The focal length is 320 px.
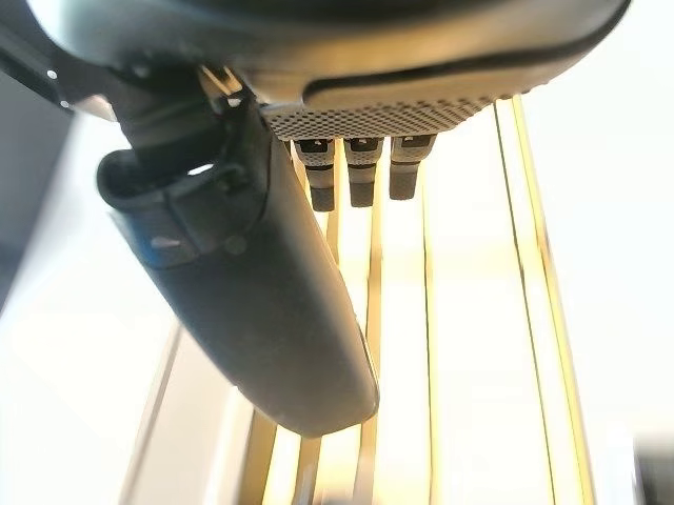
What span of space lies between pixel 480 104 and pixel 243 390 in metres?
0.083

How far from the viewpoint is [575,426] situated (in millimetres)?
702

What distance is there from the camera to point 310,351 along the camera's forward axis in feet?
0.241

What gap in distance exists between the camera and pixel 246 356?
2.71 inches

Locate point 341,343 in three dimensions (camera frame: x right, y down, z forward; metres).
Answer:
(0.001, 0.020, 0.077)

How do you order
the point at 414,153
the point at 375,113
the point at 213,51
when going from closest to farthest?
the point at 213,51 → the point at 375,113 → the point at 414,153

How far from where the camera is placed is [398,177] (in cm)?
16.1

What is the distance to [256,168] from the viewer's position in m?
0.051

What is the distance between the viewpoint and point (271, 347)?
6.9 cm

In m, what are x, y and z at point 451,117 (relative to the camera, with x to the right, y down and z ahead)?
(0.026, -0.032, 0.071)

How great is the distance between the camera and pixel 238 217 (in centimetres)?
5.1

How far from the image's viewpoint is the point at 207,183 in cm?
4.7

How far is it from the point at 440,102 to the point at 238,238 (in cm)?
4.6

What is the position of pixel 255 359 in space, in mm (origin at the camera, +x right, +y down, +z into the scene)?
(-18, 21, 70)

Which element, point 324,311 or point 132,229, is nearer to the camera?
point 132,229

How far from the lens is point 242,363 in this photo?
70 millimetres

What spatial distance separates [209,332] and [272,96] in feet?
0.151

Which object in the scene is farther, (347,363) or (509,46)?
(347,363)

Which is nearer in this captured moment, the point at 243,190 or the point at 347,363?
the point at 243,190

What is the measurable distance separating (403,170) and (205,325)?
124mm

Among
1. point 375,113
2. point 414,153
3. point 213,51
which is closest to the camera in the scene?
point 213,51

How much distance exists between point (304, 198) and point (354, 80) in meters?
0.023

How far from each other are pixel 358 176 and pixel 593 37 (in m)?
0.118
